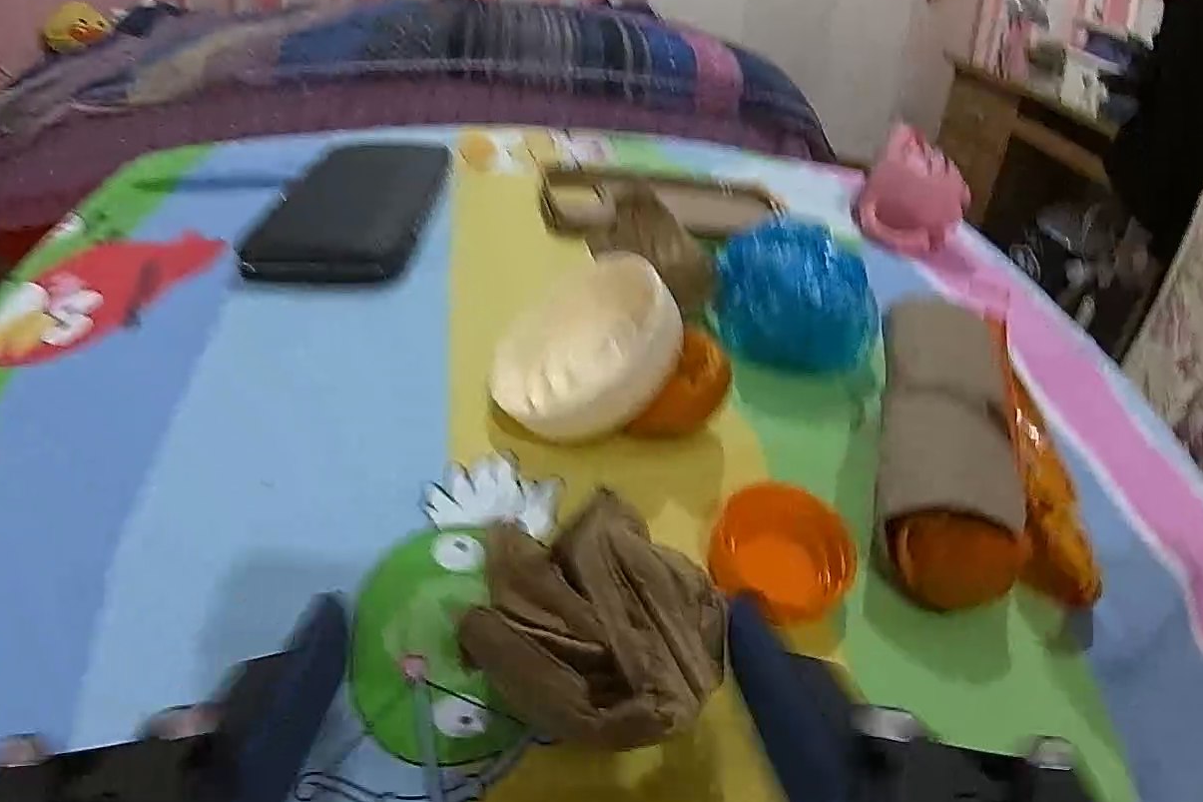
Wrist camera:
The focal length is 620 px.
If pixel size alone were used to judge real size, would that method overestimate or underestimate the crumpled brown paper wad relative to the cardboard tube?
overestimate
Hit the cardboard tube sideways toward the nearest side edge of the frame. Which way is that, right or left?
right
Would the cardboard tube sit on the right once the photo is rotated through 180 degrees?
no
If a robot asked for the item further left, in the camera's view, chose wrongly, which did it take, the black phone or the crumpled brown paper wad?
the crumpled brown paper wad
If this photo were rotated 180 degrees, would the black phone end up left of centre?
no
